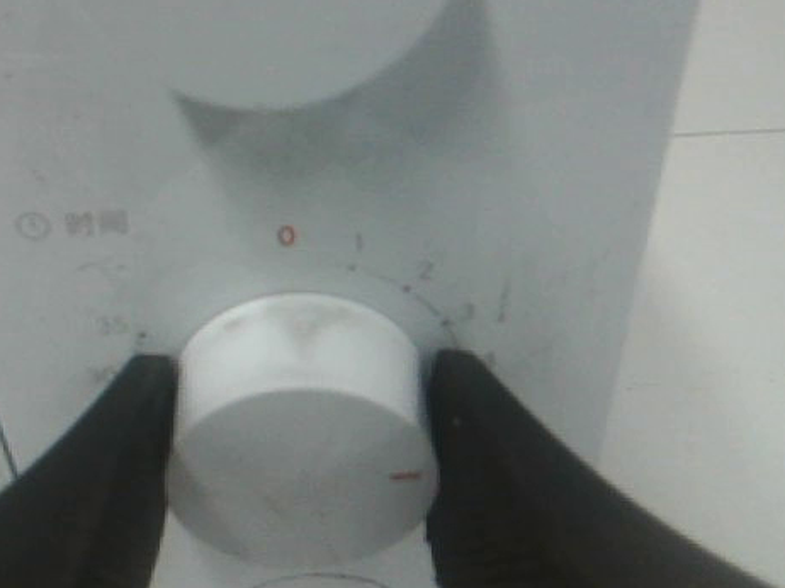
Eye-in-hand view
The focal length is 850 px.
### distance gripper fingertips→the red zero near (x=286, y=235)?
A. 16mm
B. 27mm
B. 27mm

